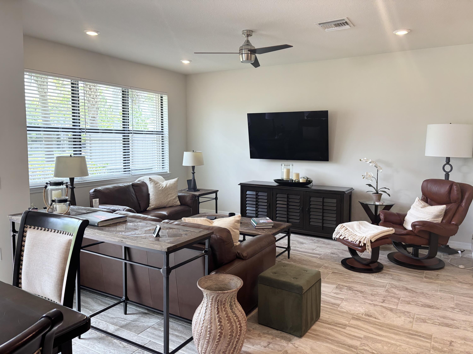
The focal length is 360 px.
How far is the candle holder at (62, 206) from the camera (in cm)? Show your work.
Opposite edges: (51, 205), (70, 205)
True span ≈ 16.2 cm
Span in pixels = 70 - 51 = 19 px
Distance from the camera = focal length · true span / span in pixels = 360 · 16.2 / 19 = 306.9 cm
